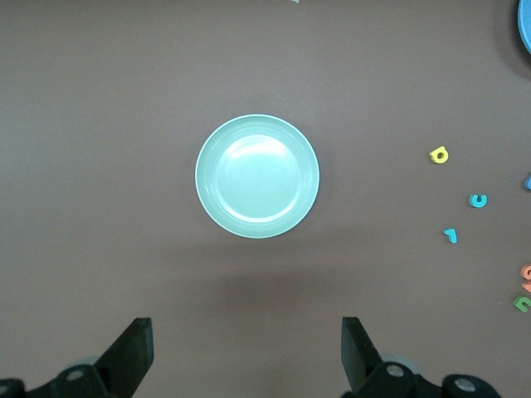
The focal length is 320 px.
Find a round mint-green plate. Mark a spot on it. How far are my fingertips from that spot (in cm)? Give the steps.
Where the fingertips would meet: pixel (247, 324), depth ≈ 16.4 cm
Round mint-green plate: pixel (257, 167), depth ≈ 52.8 cm
Forward = object depth − fingertip depth = 52.8 − 16.4 = 36.4 cm
Right of the fingertips ≈ -0.7 cm
Down from the fingertips ≈ -11.9 cm
Total distance = √(forward² + right² + down²) = √(36.4² + (-0.7)² + (-11.9)²) = 38.3 cm
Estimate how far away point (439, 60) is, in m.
0.515
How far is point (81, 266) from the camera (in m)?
0.552
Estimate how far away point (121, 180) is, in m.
0.537
